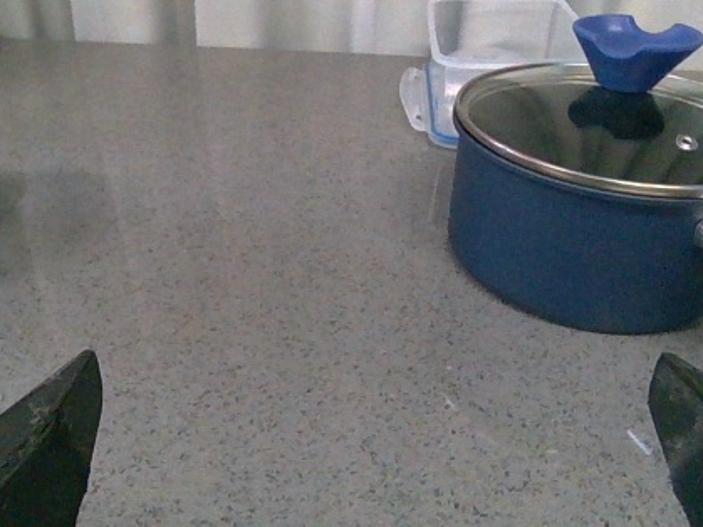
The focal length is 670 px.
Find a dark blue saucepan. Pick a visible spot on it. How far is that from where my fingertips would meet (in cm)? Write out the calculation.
Where the fingertips would meet: at (360, 369), depth ≈ 10.0 cm
Dark blue saucepan: at (611, 193), depth ≈ 30.0 cm
Forward = object depth − fingertip depth = 30.0 − 10.0 = 20.0 cm
Right of the fingertips ≈ 12.9 cm
Down from the fingertips ≈ -3.4 cm
Total distance = √(forward² + right² + down²) = √(20.0² + 12.9² + (-3.4)²) = 24.0 cm
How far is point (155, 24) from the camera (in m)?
0.80
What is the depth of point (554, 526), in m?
0.25
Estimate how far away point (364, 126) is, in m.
0.58
